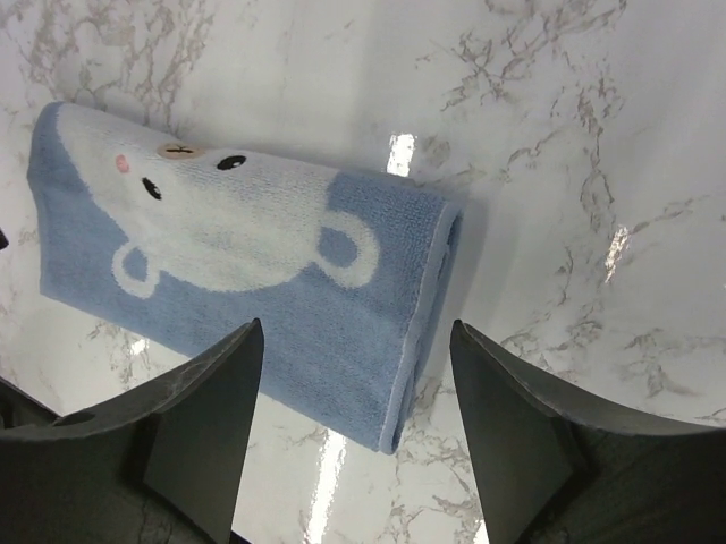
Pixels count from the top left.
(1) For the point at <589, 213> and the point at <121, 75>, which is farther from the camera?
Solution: The point at <121, 75> is further away.
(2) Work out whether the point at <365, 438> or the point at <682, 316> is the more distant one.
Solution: The point at <365, 438>, by depth.
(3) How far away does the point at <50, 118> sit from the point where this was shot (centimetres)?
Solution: 24.8 cm or so.
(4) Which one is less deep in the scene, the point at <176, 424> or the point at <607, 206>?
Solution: The point at <176, 424> is nearer.
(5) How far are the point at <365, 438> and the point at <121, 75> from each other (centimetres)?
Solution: They're about 24.1 cm apart.
